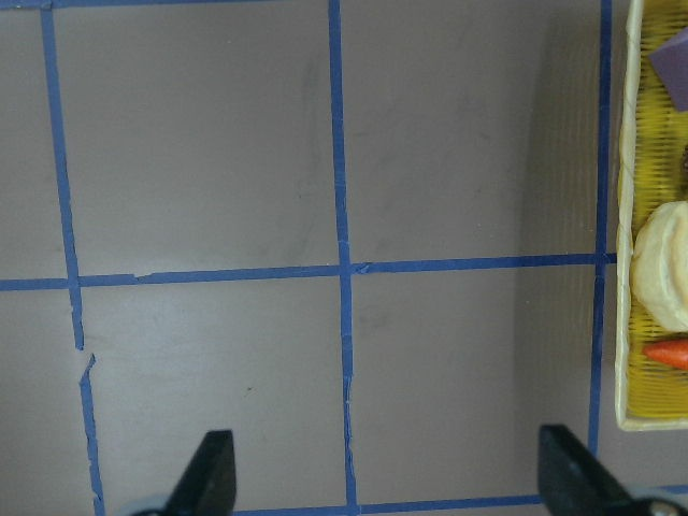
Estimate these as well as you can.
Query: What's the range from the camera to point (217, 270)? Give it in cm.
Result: About 45.4 cm.
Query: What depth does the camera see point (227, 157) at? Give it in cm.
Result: It's 43.9 cm away.
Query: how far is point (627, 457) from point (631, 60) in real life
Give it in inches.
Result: Approximately 14.7 in.
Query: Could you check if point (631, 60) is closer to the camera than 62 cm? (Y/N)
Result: Y
